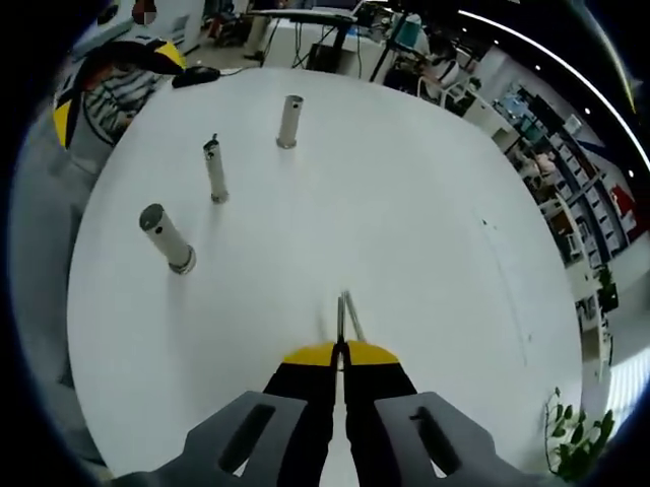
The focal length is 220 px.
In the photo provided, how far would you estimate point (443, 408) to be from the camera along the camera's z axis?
4.5 centimetres

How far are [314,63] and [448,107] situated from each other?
7.442ft

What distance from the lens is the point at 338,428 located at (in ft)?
0.40

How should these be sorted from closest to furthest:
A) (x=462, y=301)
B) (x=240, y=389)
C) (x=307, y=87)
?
1. (x=240, y=389)
2. (x=462, y=301)
3. (x=307, y=87)

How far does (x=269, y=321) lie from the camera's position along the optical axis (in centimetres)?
15.0

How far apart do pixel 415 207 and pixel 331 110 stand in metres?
0.22

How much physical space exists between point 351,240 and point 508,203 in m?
0.47

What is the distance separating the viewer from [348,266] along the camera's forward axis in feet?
0.63

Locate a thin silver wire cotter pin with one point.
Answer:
(342, 314)

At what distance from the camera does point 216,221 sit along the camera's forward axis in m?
0.17

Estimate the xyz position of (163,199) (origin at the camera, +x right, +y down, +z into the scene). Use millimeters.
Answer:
(-175, -49, 161)

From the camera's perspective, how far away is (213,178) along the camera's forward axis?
0.15 meters

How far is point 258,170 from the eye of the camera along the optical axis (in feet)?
0.69

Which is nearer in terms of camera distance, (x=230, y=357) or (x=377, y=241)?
(x=230, y=357)

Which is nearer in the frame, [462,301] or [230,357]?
[230,357]

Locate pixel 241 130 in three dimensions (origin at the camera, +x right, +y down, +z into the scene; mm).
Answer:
(-125, -156, 234)

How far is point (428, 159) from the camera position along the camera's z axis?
331 mm

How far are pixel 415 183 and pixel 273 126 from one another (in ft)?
0.71
